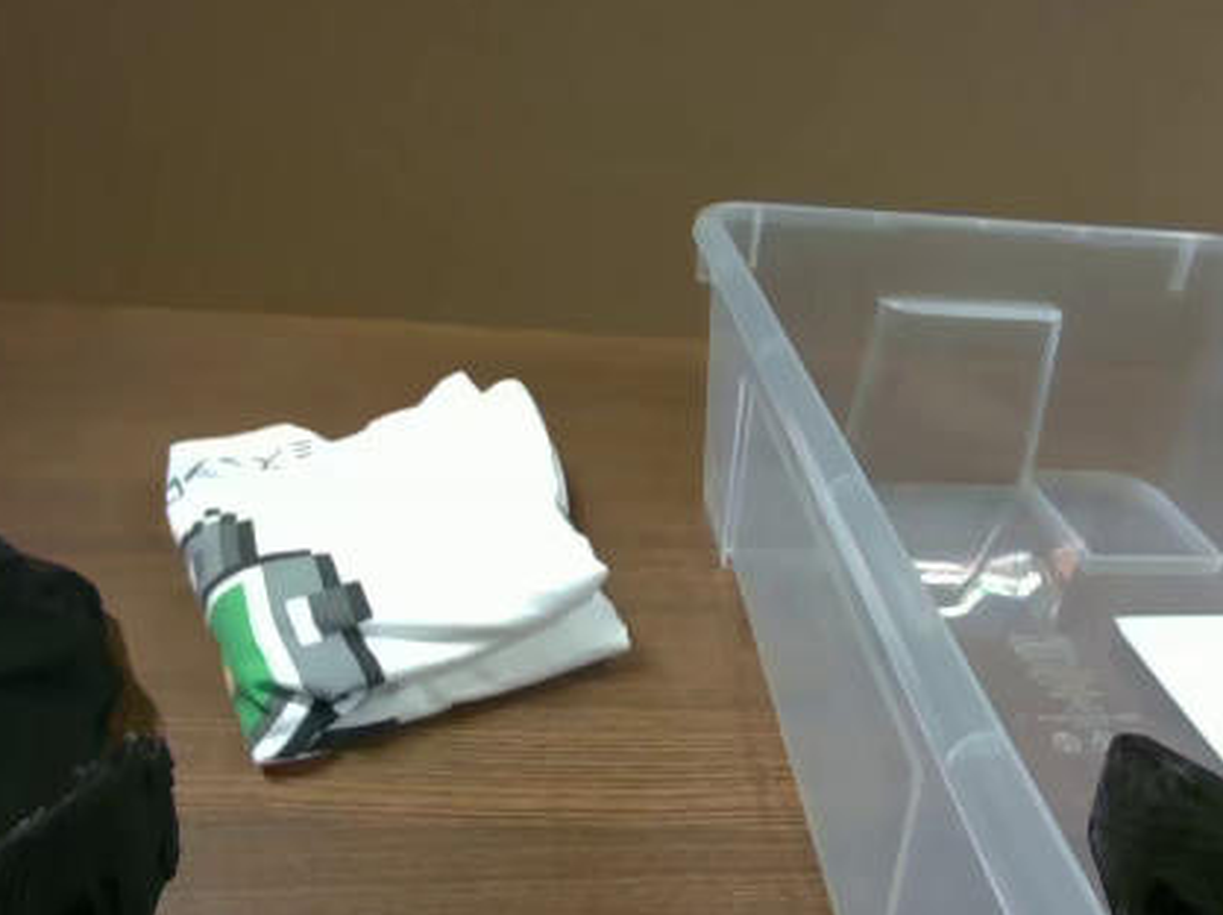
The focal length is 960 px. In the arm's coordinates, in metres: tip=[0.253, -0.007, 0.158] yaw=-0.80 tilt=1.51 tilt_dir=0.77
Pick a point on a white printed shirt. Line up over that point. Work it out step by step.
White printed shirt: pixel (391, 561)
Going straight down, the gripper lands: below the image
Gap right in the image ≈ -0.077 m
Gap up in the image ≈ 0.208 m
Image right, in the arm's axes = (cos(yaw), sin(yaw)) = (cos(-0.80), sin(-0.80)) = (0.697, -0.717)
Image up, in the arm's axes = (-sin(yaw), cos(yaw)) = (0.717, 0.697)
Move = gap right · image right + gap up · image up = -0.077 · (0.697, -0.717) + 0.208 · (0.717, 0.697) = (0.095, 0.200) m
Goal = tip + move = (0.253, -0.007) + (0.095, 0.200) = (0.348, 0.193) m
Length of the move = √(0.095² + 0.200²) = 0.221 m
Lined up already (within 0.02 m)? 0.221 ≥ 0.02, so no
